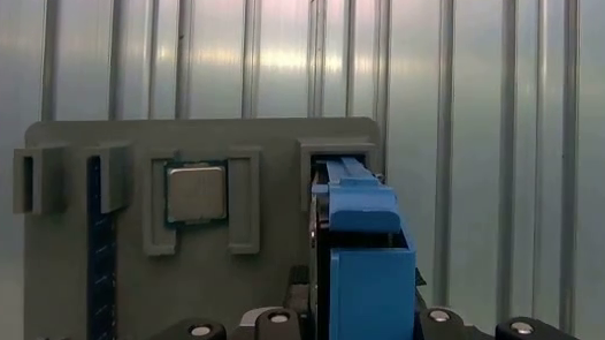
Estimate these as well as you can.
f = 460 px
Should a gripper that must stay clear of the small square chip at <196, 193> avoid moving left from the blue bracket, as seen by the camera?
yes
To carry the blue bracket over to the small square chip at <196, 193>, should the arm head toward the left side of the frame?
yes
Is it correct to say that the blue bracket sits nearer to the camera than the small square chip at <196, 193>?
yes
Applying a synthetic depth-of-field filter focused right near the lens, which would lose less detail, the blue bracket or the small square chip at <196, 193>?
the blue bracket
